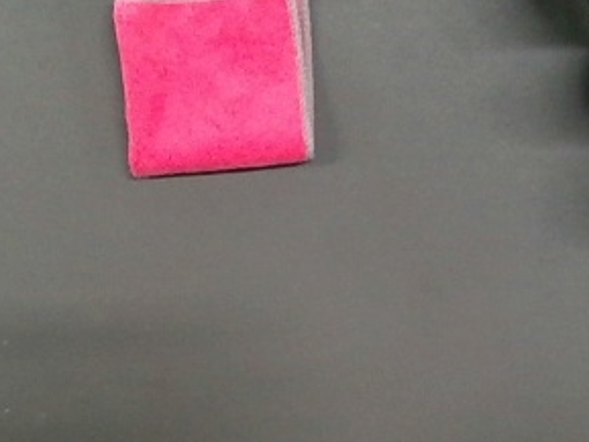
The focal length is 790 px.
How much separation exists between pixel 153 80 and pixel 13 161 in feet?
0.381

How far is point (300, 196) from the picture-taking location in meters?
0.541

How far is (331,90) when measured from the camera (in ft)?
1.744

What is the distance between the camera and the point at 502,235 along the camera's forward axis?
0.544 metres

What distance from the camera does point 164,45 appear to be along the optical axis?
0.510 m

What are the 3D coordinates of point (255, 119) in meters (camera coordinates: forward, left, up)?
(0.516, 0.025, 0.064)

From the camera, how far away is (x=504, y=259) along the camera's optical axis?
1.791 feet

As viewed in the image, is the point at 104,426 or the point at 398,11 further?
the point at 104,426

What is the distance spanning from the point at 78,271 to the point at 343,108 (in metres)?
0.214

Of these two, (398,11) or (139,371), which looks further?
(139,371)

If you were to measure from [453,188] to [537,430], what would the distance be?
188 millimetres

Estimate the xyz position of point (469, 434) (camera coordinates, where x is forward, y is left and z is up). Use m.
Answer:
(0.563, -0.127, -0.156)

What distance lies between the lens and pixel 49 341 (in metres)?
0.557

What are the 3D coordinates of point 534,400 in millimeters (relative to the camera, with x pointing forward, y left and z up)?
(559, -173, -129)

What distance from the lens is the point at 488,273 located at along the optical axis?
547mm

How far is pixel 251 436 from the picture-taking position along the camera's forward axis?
1.854 ft

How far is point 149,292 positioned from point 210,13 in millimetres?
191

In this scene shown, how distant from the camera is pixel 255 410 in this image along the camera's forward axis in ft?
1.845

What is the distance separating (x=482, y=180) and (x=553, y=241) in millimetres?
66

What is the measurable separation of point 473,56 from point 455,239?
12.0 centimetres
